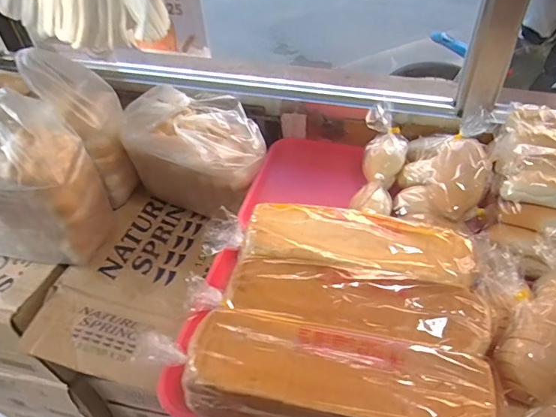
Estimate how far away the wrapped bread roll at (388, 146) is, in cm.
82.4
